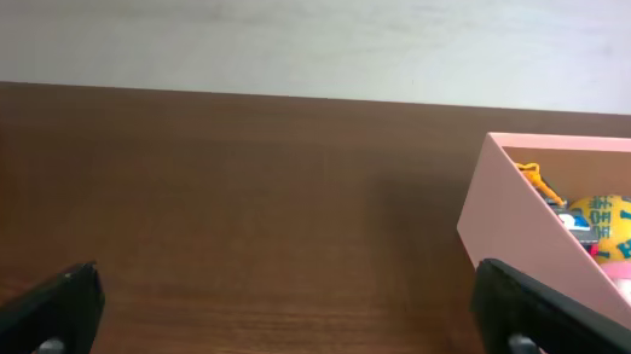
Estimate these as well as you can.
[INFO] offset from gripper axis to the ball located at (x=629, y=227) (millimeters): right by 249, down by 109
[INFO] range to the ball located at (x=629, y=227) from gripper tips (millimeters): 315
